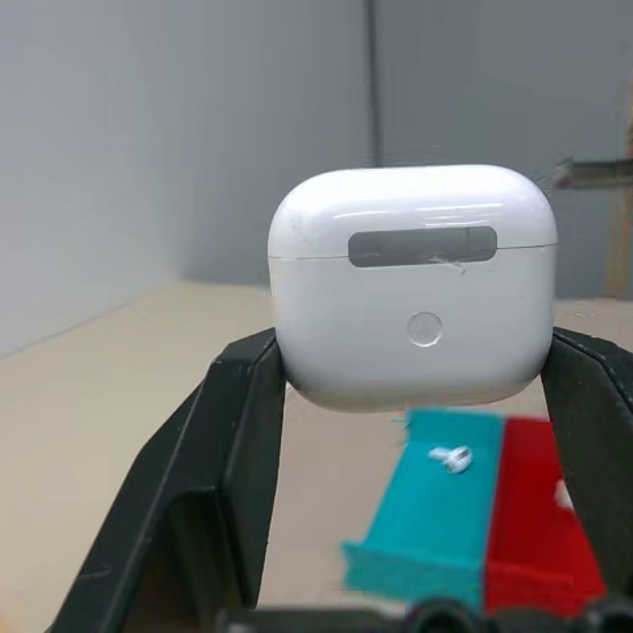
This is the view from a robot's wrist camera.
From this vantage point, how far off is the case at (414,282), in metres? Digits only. 0.087
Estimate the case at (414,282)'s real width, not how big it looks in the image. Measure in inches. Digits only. 1.9
